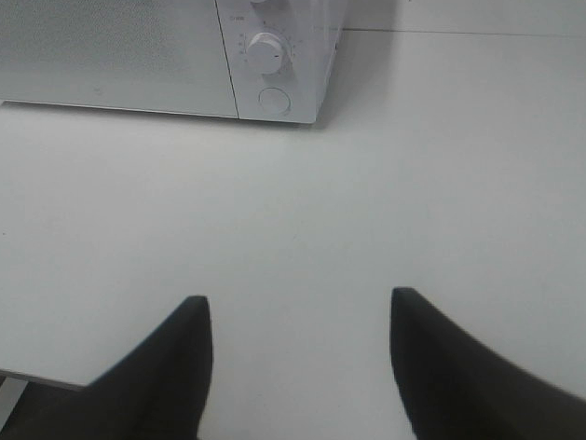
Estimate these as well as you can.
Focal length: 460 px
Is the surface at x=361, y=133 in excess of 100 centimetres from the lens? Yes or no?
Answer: no
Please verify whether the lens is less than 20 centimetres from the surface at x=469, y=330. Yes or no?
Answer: no
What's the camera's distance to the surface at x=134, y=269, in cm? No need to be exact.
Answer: about 43 centimetres
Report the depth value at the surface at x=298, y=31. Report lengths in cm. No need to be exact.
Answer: about 44 centimetres
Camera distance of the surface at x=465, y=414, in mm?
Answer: about 76 millimetres
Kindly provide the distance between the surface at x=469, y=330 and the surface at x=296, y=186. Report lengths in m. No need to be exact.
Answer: about 0.22 metres
